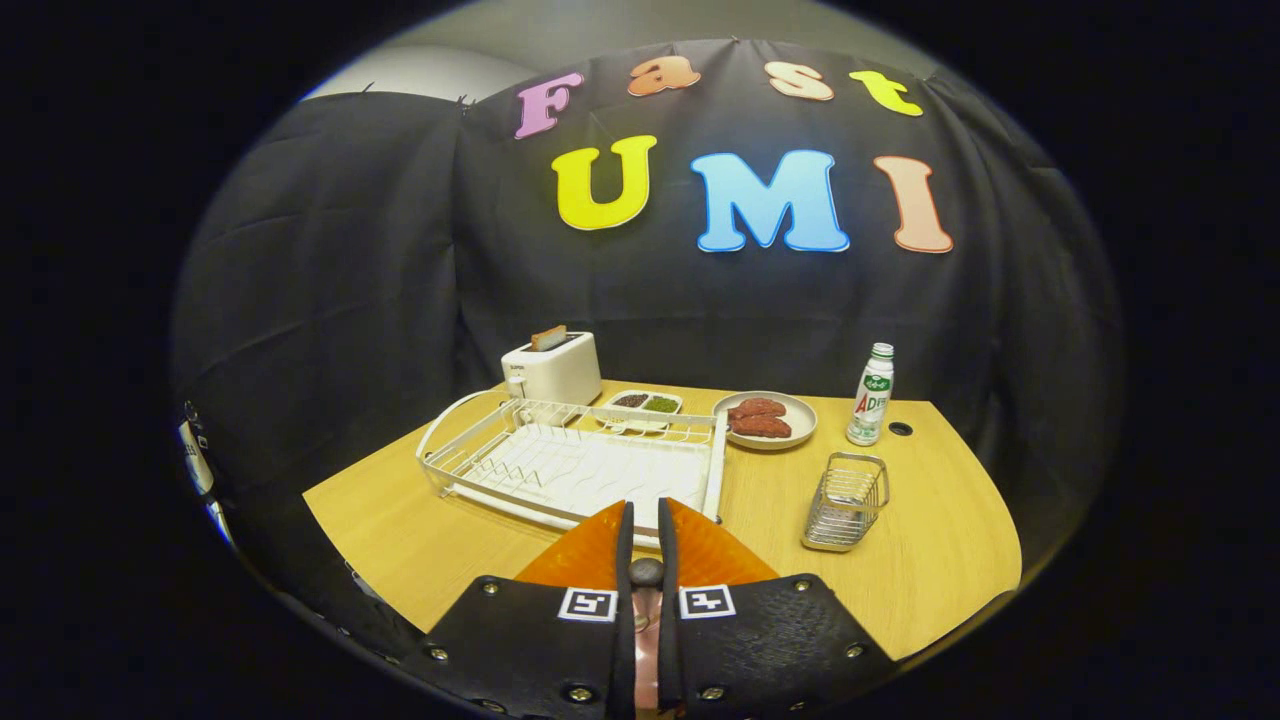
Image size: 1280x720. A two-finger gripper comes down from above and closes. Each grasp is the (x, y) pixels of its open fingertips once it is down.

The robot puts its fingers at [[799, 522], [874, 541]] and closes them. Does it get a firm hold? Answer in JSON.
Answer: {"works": false, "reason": "slips"}

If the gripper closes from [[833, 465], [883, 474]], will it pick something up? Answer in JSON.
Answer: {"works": false, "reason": "finger_hits_object"}

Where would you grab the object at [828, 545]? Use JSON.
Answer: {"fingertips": [[814, 479], [874, 469]]}

